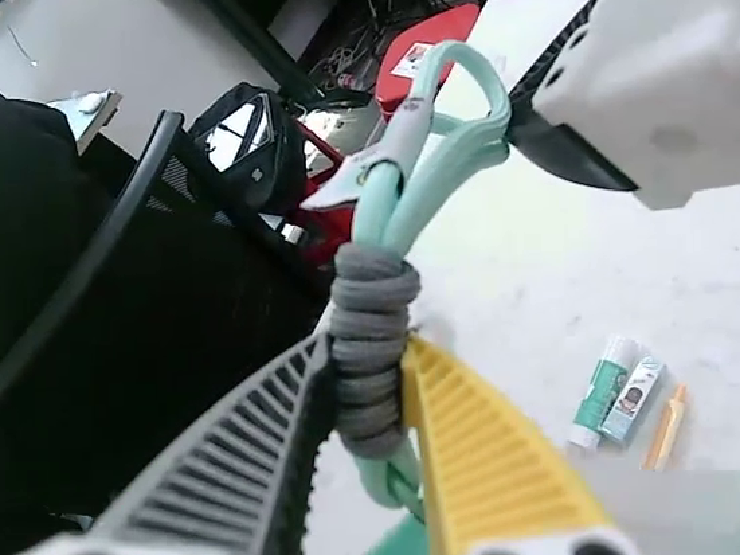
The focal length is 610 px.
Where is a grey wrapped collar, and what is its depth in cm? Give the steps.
Pixel: (370, 324)
Opposite edges: (358, 455), (380, 249)
Apparent span = √((380 - 358)² + (455 - 249)²) = 207 px
Actual span ≈ 4.3 cm
Distance = focal length × actual span / apparent span = 610 × 4.3 / 207 = 12.7 cm
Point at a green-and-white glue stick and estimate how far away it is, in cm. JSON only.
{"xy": [602, 391], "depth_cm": 40.1}
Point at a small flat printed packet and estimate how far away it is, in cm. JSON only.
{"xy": [630, 399], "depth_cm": 39.0}
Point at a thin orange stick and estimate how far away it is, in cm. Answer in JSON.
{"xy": [666, 428], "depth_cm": 38.4}
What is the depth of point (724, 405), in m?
0.37
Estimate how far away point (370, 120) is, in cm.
225.6
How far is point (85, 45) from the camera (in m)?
2.03
